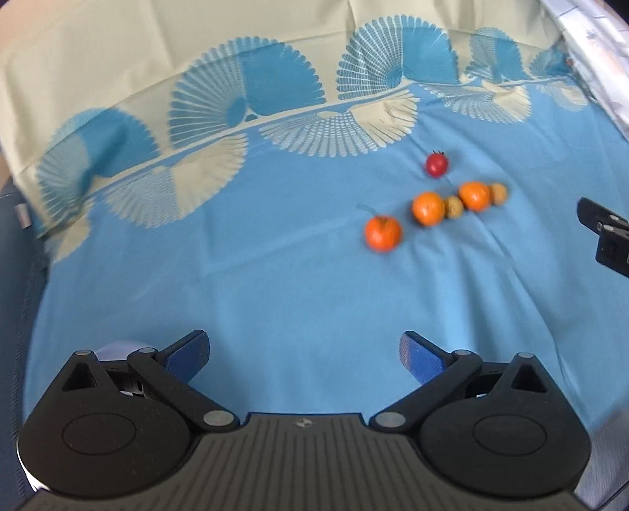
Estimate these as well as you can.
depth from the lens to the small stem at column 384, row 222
0.279 m.
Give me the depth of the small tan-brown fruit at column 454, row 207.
0.288 m.
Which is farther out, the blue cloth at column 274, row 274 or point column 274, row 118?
Point column 274, row 118.
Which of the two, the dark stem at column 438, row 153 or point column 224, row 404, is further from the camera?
The dark stem at column 438, row 153.
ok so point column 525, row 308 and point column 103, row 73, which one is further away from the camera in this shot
Point column 103, row 73.
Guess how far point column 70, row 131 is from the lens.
0.329 m.
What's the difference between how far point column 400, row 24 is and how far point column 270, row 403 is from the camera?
0.136 m.
